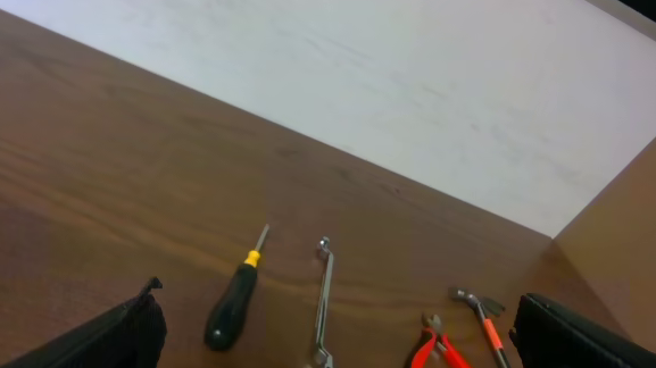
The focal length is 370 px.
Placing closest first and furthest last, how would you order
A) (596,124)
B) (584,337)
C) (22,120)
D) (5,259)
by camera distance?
(584,337) → (5,259) → (22,120) → (596,124)

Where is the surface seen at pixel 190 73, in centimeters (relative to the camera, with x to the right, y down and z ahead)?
(-21.2, -17.0, 57.3)

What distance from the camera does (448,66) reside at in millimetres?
560

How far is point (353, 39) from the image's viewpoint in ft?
1.785

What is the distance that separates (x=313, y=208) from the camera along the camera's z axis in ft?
1.478

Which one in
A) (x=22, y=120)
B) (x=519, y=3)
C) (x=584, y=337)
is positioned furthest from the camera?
(x=519, y=3)

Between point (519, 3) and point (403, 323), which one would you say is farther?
point (519, 3)

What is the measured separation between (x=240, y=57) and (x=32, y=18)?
11.82 inches

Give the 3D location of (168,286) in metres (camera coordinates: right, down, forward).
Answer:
(-0.121, 0.078, 0.280)

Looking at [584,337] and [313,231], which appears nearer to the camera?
[584,337]

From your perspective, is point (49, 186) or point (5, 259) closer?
point (5, 259)

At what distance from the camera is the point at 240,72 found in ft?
1.873

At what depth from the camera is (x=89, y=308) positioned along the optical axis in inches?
9.55

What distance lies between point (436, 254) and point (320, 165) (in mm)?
208

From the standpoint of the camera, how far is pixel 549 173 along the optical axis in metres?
0.644

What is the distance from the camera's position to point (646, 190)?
58.2cm

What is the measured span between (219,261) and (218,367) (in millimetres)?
96

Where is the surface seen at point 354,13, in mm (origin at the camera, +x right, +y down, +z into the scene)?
(37, -244, 527)

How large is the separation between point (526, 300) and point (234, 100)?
0.564 metres

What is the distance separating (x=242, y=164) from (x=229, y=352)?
0.837 feet

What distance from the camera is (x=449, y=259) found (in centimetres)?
48.3

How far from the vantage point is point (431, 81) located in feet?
1.877

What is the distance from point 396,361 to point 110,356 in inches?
11.07
